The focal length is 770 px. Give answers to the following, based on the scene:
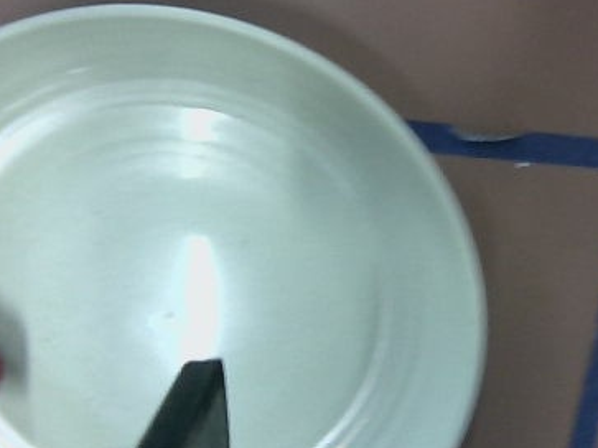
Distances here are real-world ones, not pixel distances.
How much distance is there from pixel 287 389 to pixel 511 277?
0.082 metres

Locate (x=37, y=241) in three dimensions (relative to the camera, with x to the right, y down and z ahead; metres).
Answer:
(-0.079, 0.005, 0.247)

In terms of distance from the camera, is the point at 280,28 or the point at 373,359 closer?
the point at 280,28

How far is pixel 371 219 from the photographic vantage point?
0.756ft

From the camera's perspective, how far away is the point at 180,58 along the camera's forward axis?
21.5 cm

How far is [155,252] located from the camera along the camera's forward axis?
0.804 feet

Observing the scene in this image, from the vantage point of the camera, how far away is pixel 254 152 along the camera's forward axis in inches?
9.06

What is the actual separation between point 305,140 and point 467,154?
50 mm

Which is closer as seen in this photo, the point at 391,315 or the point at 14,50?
the point at 14,50

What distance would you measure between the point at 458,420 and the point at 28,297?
0.456 ft

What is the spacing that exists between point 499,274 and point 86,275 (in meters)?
0.130

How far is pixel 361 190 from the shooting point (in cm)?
22.7

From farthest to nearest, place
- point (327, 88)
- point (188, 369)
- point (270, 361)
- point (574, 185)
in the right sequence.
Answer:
point (270, 361) > point (574, 185) > point (327, 88) > point (188, 369)

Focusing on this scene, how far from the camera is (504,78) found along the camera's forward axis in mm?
223

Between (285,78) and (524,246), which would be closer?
(285,78)

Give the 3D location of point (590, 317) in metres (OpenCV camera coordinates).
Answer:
(0.095, 0.031, 0.245)

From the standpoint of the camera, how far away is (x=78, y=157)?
0.236 metres

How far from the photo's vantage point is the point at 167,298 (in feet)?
0.821

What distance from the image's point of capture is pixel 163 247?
0.244 metres

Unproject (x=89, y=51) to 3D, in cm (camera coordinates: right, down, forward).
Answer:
(-5.6, -4.7, 21.5)

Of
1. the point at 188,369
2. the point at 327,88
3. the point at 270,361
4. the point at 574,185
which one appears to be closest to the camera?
the point at 188,369

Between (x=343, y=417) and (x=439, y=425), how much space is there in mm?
33
